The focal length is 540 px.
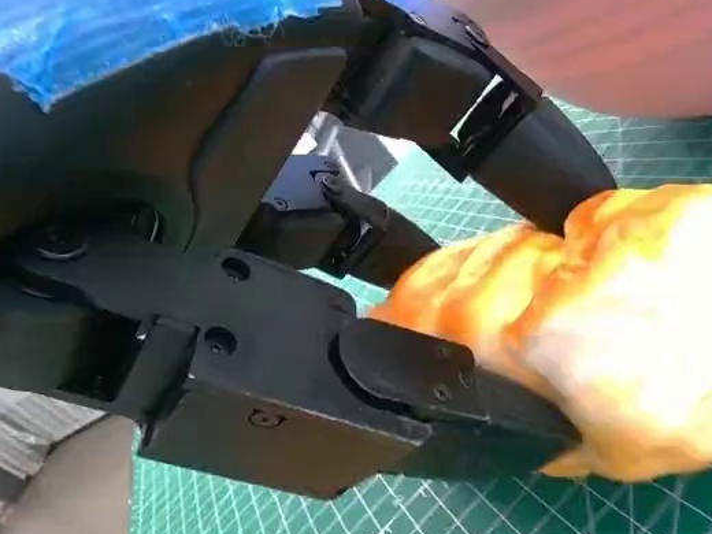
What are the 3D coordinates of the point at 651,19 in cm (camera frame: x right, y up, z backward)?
(7.8, 6.6, -14.5)

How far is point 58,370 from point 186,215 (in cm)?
2.5

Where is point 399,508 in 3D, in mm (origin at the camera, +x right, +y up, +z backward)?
(13, -71, -154)

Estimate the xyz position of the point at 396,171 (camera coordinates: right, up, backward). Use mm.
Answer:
(29, 68, -388)

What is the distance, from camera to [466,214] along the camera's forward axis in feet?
0.867

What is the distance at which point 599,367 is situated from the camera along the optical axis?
0.300 ft

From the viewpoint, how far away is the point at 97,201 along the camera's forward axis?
0.203ft

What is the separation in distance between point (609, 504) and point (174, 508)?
202 mm

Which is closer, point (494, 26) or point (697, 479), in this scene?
point (697, 479)

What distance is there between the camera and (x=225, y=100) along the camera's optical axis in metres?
0.063

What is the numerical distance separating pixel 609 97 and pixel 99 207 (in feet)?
0.582

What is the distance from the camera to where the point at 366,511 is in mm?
161

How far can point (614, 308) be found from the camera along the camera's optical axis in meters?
0.092

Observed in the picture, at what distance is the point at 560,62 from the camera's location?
175 mm

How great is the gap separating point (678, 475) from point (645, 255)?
51 millimetres

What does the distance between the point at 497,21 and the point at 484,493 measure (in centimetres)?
13.9

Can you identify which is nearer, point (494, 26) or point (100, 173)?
point (100, 173)

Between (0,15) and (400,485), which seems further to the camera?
(400,485)

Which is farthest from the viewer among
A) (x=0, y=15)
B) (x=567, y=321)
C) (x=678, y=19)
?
(x=678, y=19)

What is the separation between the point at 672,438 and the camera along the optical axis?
9.1 cm

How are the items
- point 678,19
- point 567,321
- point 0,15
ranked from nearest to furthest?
point 0,15 → point 567,321 → point 678,19

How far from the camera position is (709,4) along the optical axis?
0.137 metres

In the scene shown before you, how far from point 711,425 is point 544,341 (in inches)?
1.24
